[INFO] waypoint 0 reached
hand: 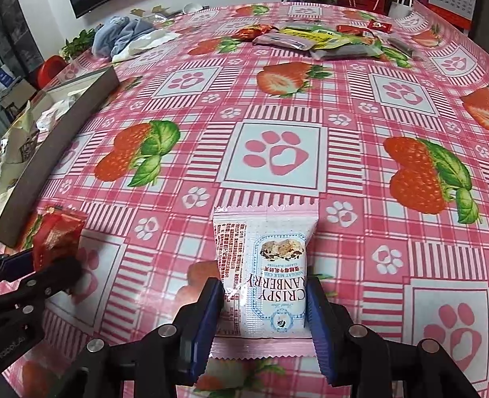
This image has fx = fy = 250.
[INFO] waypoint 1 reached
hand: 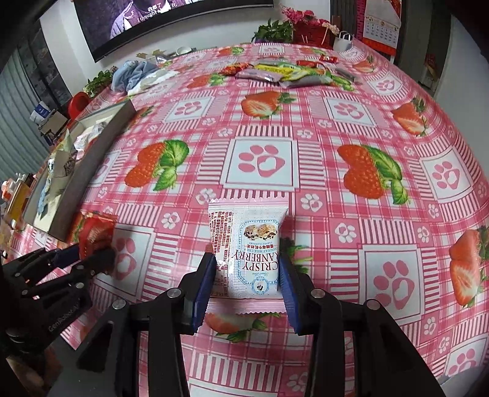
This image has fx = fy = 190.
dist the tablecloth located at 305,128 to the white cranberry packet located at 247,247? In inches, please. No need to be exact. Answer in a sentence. The 3D distance between the tablecloth located at 305,128 and the white cranberry packet located at 247,247 comes to 7 in.
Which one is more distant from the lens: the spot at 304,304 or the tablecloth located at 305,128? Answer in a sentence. Between the spot at 304,304 and the tablecloth located at 305,128, the more distant from the lens is the tablecloth located at 305,128.
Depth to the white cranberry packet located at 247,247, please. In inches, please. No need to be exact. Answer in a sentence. The white cranberry packet located at 247,247 lies at roughly 5 in from the camera.
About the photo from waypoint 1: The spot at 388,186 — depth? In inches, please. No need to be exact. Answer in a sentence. The camera is separated from the spot at 388,186 by 6 in.
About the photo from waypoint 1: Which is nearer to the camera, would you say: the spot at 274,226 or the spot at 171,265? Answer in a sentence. Comparing how far the spot at 274,226 and the spot at 171,265 are from the camera, the nearer is the spot at 274,226.
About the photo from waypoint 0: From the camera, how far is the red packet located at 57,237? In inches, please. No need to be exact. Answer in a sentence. The range from the camera to the red packet located at 57,237 is 5 in.
